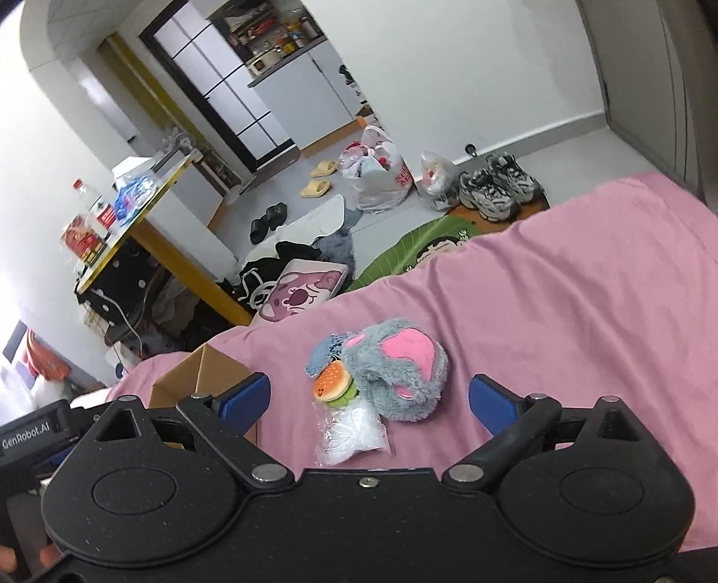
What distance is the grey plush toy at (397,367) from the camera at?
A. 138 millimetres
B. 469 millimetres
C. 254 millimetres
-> C.
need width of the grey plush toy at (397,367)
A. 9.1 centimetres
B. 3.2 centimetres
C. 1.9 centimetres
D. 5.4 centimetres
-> A.
